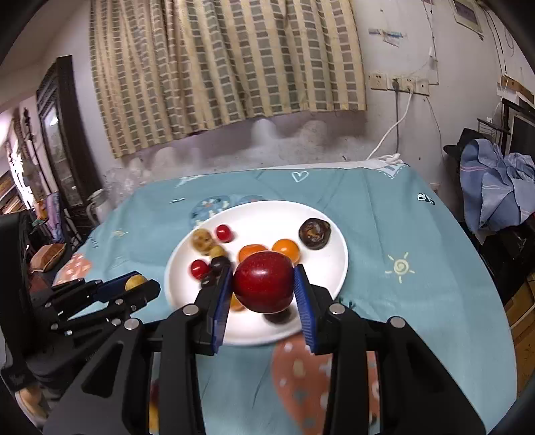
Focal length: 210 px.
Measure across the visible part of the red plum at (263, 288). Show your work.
Real size ≈ 3.8 cm
Edges: (263, 250), (263, 314)
Size in pixels = 314 − 250 = 64 px
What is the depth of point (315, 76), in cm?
62.2
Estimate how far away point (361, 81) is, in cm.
60.9
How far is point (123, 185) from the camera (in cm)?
99.9
